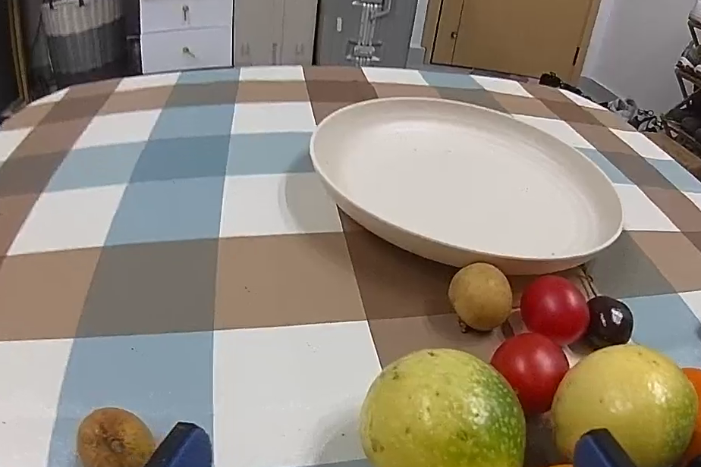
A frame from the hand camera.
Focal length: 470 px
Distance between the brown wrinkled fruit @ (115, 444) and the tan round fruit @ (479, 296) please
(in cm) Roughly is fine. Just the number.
17

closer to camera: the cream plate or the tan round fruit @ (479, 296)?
tan round fruit

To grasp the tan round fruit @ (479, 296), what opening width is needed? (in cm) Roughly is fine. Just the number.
3

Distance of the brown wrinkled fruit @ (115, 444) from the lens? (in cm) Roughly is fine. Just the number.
14

